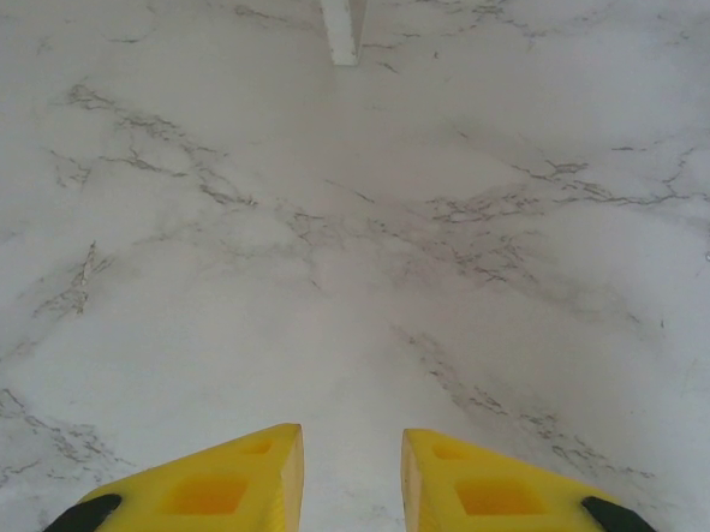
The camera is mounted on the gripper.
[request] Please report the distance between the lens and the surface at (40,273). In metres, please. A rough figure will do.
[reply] 0.22
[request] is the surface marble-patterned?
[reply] Yes, white with grey veining
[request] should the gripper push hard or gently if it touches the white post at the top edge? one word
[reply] Gently
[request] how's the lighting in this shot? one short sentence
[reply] The light is soft and a bit dim, with no harsh shadows.
